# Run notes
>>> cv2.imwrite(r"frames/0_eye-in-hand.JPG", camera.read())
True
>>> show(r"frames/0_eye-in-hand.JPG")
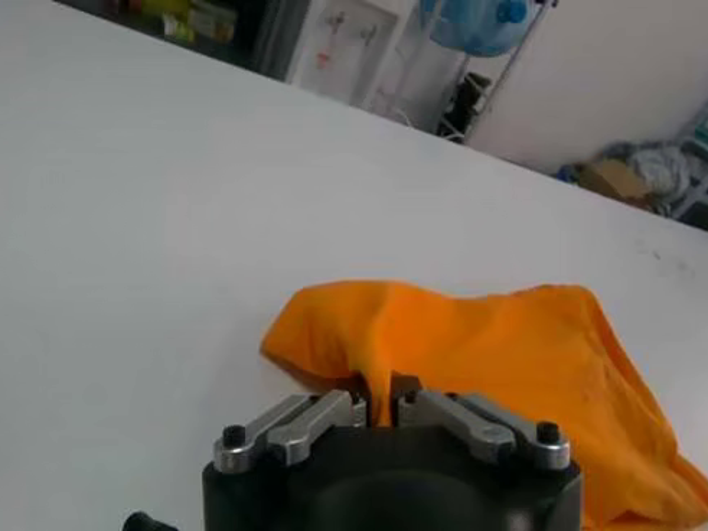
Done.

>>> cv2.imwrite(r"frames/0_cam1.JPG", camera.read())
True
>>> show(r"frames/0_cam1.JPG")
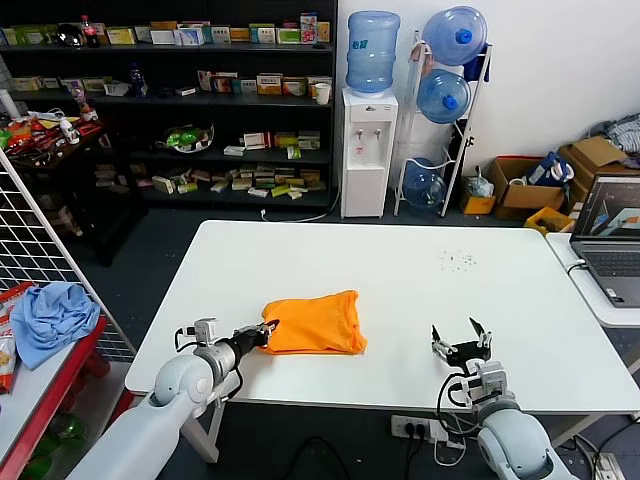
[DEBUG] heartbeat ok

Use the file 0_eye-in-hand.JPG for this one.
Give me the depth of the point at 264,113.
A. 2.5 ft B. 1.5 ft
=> B.
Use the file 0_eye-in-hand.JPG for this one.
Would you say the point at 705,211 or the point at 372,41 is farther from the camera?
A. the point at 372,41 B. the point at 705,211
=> B.
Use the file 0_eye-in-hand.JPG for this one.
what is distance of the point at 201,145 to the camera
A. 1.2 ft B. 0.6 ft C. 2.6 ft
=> A.
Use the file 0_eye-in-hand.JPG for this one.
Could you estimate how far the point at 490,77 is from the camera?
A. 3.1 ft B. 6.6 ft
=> B.
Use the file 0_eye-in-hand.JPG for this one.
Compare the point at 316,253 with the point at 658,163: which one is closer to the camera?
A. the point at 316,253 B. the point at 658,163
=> A.
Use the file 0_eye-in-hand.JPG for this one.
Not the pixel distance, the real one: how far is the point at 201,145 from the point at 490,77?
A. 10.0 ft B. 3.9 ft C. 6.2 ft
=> C.
